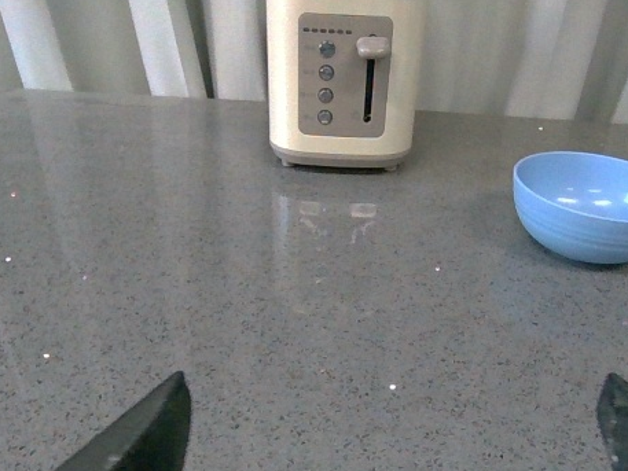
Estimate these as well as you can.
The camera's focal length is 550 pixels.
**Gripper needs to go left or right to reach the blue bowl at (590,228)?**
right

**How far ahead, along the approach direction, is the blue bowl from the gripper fingers? In meters, please. Just the number.**
0.272

